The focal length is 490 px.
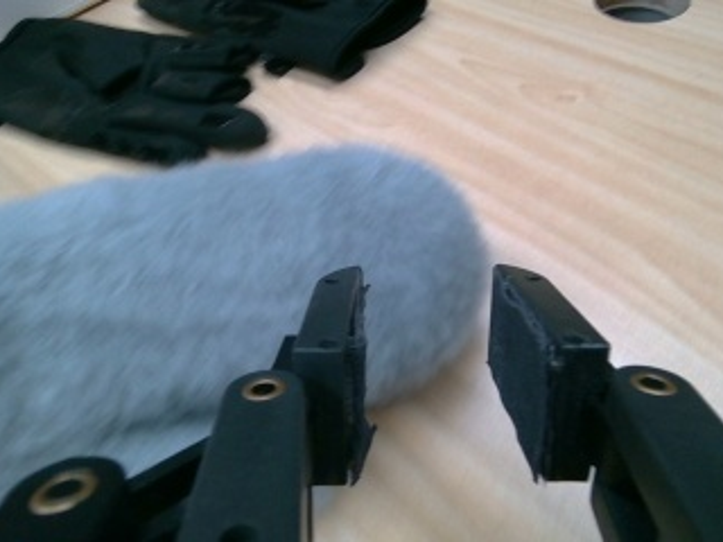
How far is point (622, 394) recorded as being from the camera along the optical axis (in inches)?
2.61

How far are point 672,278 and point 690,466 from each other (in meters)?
0.14

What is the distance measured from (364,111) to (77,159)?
15.5 cm

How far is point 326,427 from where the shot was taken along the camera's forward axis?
0.07 metres

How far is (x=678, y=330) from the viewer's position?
0.16 metres

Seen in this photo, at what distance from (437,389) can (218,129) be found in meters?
0.16

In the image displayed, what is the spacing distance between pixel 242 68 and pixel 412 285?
7.83 inches

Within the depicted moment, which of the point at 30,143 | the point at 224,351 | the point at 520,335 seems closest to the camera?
the point at 520,335

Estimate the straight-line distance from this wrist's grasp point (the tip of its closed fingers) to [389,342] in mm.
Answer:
31

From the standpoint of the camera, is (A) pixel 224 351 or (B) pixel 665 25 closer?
(A) pixel 224 351

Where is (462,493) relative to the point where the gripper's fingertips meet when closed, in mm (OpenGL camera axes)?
(15, -59, -30)

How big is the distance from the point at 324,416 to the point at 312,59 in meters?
0.24

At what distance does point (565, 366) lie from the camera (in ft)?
0.23

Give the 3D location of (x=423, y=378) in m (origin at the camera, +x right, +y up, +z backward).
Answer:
(0.020, -0.034, -0.156)

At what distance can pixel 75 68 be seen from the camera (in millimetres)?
297

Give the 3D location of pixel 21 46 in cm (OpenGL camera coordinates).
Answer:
(-21.5, 14.3, -32.0)

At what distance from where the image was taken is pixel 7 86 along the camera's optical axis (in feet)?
0.99

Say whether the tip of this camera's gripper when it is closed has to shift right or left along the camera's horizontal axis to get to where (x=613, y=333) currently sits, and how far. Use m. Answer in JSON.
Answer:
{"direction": "right", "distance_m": 0.071}

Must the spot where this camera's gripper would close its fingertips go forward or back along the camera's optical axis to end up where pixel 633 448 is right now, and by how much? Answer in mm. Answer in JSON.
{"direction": "back", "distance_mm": 51}

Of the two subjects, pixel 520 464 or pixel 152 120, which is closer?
pixel 520 464

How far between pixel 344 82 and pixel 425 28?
65 mm

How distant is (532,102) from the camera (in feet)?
0.77

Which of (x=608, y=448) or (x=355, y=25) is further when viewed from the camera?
(x=355, y=25)

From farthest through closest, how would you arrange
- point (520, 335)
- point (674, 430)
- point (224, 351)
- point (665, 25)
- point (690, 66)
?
point (665, 25) > point (690, 66) > point (224, 351) > point (520, 335) > point (674, 430)

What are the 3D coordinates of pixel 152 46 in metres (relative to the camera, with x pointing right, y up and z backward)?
(-0.123, 0.133, -0.294)

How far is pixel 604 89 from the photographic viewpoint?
23.2 centimetres

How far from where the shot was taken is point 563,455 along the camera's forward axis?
0.07m
